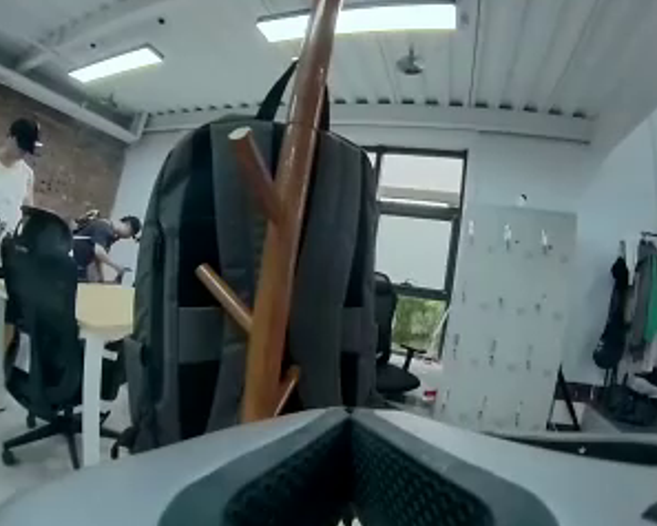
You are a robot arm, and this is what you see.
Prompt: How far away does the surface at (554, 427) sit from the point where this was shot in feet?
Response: 7.5 ft

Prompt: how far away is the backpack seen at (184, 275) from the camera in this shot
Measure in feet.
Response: 1.0 ft

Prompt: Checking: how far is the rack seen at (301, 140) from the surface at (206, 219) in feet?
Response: 0.4 ft

